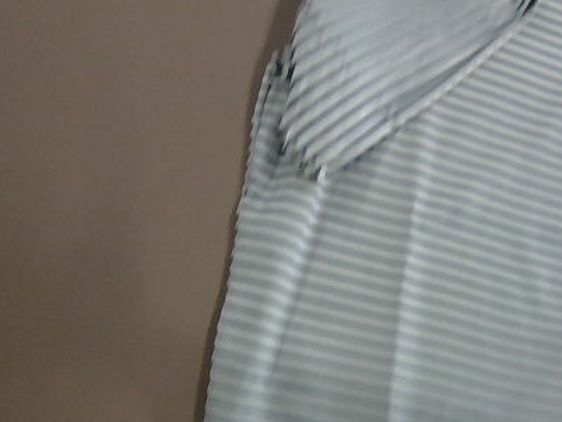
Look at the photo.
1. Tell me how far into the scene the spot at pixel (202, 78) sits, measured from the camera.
29.5 centimetres.
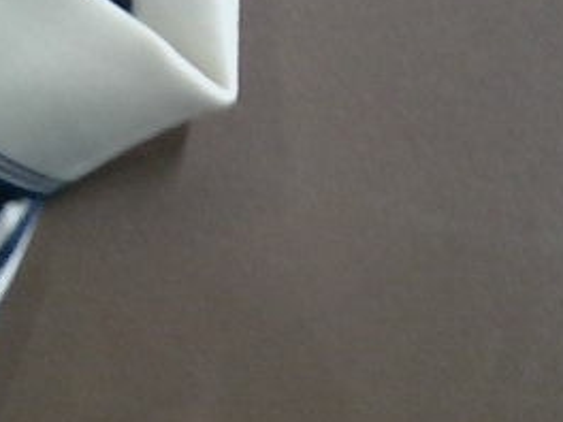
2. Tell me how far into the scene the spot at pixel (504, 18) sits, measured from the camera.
21.7 centimetres.
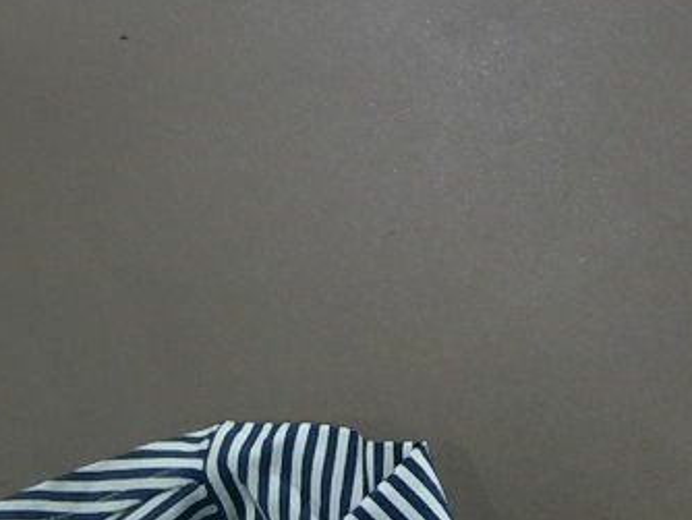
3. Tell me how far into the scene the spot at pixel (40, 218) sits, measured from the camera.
33.0 centimetres.
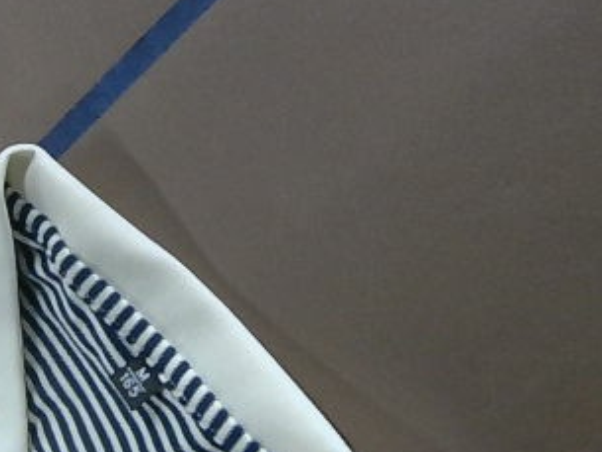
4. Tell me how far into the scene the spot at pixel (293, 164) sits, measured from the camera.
29.2 centimetres.
